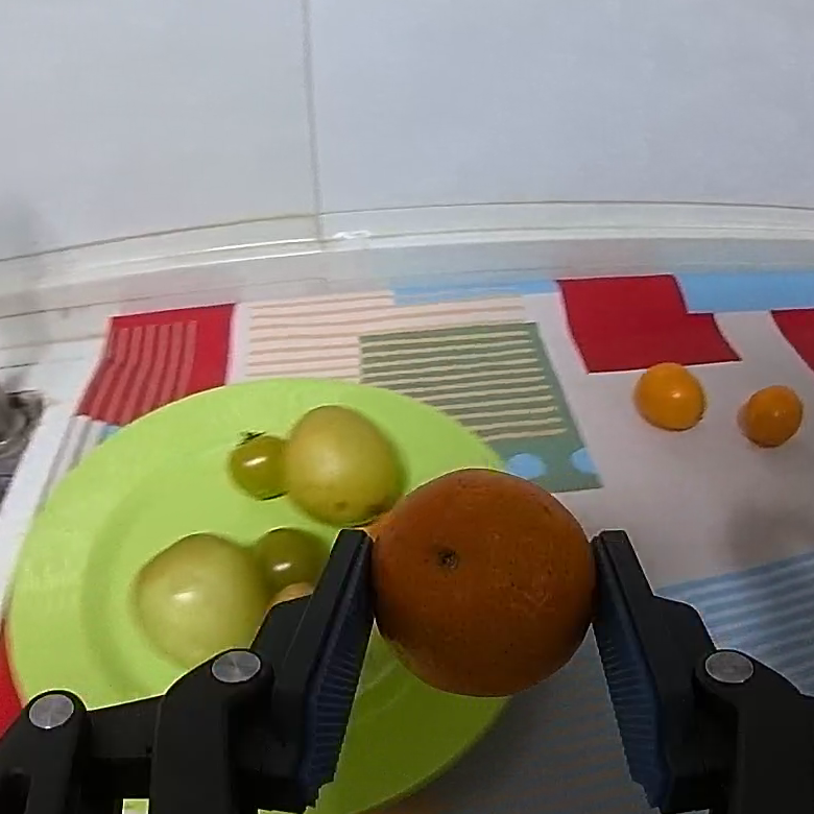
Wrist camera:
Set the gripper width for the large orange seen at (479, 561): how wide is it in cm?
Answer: About 3.8 centimetres.
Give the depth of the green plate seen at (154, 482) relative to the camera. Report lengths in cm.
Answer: 26.9 centimetres, roughly.
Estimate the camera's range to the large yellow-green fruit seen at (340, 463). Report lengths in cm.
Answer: Roughly 24.4 centimetres from the viewpoint.
